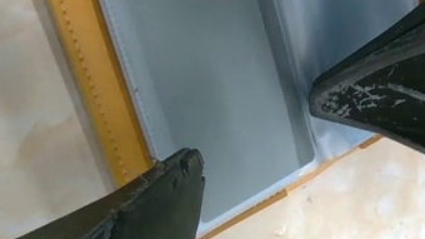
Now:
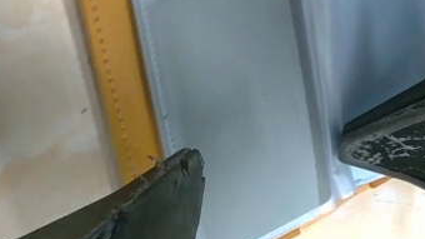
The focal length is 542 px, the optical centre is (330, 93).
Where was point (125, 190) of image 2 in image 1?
on the gripper
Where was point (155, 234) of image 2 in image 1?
on the gripper
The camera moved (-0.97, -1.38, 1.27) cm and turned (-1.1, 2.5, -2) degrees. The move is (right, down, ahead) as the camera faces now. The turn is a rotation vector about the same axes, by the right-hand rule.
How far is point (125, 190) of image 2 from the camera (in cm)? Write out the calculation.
Same point in image 1: it moves with the camera, so can't triangulate
Depth by eye ≈ 11.2 cm
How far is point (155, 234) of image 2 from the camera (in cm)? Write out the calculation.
Same point in image 1: it moves with the camera, so can't triangulate
Depth by eye ≈ 10.9 cm
